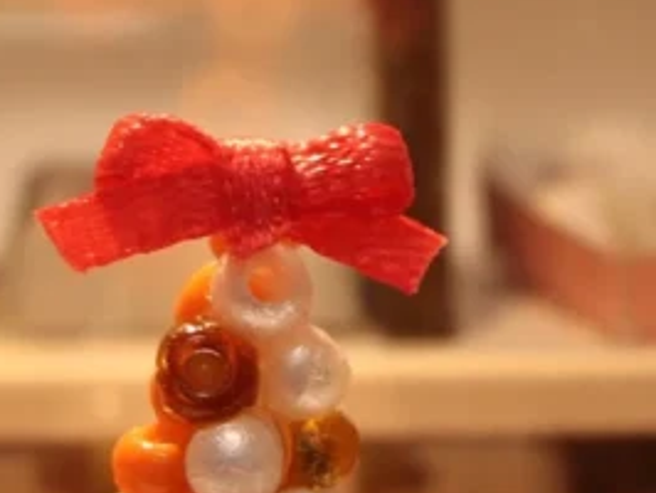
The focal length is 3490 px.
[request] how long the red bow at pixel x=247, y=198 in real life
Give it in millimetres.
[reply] 12 mm
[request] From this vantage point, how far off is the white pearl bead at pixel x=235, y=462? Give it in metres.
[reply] 0.103 m
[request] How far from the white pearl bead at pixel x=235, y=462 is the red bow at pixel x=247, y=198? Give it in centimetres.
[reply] 0.8 cm
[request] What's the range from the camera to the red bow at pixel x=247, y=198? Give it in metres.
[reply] 0.102 m
